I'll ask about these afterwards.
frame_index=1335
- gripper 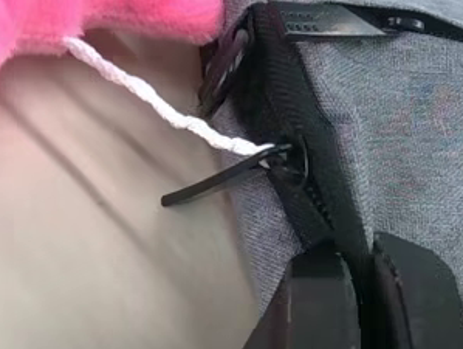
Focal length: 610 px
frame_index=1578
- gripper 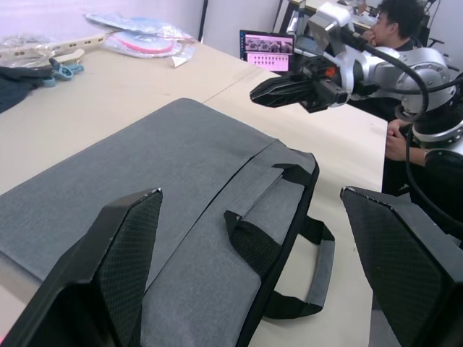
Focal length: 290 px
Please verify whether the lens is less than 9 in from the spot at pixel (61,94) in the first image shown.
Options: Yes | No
Yes
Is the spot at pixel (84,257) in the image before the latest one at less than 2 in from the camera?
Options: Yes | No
No
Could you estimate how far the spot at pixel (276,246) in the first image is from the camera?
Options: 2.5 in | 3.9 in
3.9 in
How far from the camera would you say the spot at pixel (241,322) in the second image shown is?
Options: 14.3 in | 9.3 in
9.3 in
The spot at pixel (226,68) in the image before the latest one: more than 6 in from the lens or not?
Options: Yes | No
No
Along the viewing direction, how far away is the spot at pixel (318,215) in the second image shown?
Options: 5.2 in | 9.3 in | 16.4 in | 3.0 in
16.4 in
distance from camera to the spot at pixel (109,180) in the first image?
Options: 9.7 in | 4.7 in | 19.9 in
4.7 in
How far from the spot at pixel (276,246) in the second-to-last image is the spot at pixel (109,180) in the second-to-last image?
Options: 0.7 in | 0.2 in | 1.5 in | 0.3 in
1.5 in
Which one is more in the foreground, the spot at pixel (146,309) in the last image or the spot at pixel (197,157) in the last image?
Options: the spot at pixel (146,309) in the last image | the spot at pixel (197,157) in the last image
the spot at pixel (146,309) in the last image
